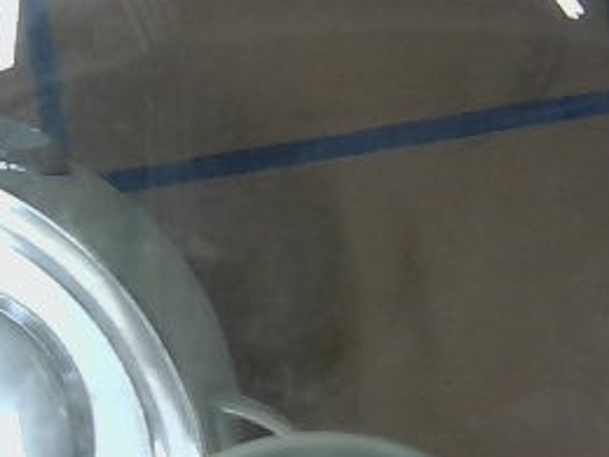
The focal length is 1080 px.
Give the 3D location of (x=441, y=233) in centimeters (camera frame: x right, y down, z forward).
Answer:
(5.5, 0.2, 44.0)

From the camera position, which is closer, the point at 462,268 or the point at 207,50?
the point at 207,50

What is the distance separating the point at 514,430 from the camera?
1.510ft

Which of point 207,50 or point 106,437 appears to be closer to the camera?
point 106,437

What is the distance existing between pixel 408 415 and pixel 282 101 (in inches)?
5.57

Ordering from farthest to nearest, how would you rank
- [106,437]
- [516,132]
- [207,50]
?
1. [516,132]
2. [207,50]
3. [106,437]

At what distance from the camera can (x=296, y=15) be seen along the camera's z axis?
397 millimetres

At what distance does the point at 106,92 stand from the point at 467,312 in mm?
171

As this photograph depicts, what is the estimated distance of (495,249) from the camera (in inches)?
17.32

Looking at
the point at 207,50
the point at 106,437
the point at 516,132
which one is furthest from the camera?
the point at 516,132

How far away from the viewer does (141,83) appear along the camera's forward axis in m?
0.390

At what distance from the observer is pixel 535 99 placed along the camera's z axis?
0.434 metres

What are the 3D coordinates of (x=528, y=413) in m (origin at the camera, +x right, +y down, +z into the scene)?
(0.093, 0.077, 0.459)

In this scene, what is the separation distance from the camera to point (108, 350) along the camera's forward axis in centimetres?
28.6

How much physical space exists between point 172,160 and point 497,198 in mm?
132

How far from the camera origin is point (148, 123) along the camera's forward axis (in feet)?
1.387

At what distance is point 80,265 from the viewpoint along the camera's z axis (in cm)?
27.8

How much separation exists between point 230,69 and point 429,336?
0.136 meters

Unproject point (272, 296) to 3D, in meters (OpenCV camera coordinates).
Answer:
(-0.014, 0.029, 0.463)

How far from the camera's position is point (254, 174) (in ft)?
1.444

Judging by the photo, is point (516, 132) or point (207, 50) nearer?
point (207, 50)

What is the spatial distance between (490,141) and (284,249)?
3.69 inches

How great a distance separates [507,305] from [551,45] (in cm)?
10.5
